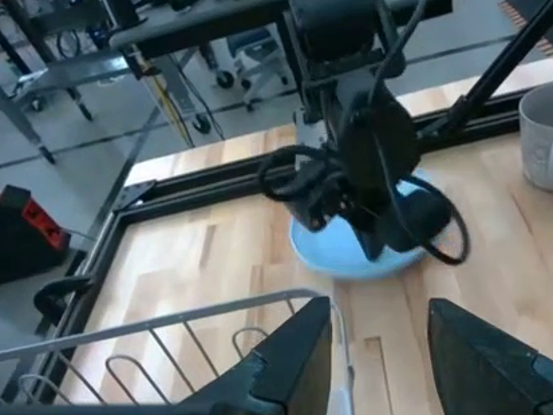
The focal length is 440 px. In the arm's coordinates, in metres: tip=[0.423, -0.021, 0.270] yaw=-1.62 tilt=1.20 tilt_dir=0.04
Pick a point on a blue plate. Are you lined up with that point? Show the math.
Blue plate: pixel (330, 253)
Going straight down, the gripper lands: below the image
Gap right in the image ~ -0.085 m
Gap up in the image ~ 0.296 m
Image right, in the arm's axes = (cos(yaw), sin(yaw)) = (cos(-1.62), sin(-1.62)) = (-0.049, -0.999)
Image up, in the arm's axes = (-sin(yaw), cos(yaw)) = (0.999, -0.049)
Move = gap right * image right + gap up * image up = -0.085 * (-0.049, -0.999) + 0.296 * (0.999, -0.049) = (0.300, 0.070) m
Goal = tip + move = (0.423, -0.021) + (0.300, 0.070) = (0.723, 0.049) m
Length of the move = sqrt(0.300**2 + 0.070**2) = 0.308 m
Lined up (within 0.02 m)? 0.308 >= 0.02, so no
